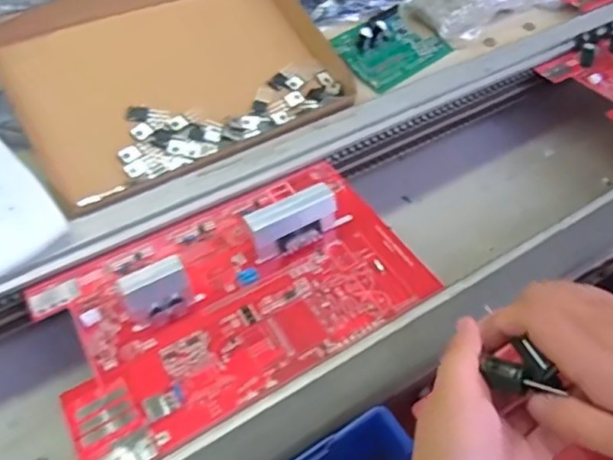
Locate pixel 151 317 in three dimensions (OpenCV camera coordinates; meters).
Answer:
(-0.117, 0.067, 0.498)

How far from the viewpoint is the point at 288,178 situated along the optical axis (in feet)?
1.985

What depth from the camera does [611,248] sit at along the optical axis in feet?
1.605

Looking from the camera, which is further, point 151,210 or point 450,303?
point 151,210

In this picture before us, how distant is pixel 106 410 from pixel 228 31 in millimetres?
477

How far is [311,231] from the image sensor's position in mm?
532

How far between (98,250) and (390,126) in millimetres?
320

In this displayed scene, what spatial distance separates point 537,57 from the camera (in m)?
0.688

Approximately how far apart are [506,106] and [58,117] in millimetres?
528

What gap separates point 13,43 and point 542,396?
0.630 m

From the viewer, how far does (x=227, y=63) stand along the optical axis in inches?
30.02

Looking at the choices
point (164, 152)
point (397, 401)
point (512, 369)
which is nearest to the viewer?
point (512, 369)

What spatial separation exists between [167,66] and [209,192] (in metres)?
0.235

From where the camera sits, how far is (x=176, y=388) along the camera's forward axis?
45.8cm

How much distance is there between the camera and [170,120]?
2.107 feet

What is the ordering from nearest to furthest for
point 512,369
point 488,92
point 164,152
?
1. point 512,369
2. point 164,152
3. point 488,92

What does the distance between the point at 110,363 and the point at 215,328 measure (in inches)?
3.05

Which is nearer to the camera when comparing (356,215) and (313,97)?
(356,215)

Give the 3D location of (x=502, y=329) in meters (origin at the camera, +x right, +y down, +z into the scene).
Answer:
(0.102, 0.051, 0.300)

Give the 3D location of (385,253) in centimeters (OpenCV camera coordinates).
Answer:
(7.1, 2.0, 51.9)

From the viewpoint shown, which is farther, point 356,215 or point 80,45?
point 80,45

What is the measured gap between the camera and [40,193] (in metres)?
0.558

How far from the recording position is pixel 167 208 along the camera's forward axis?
1.925 ft
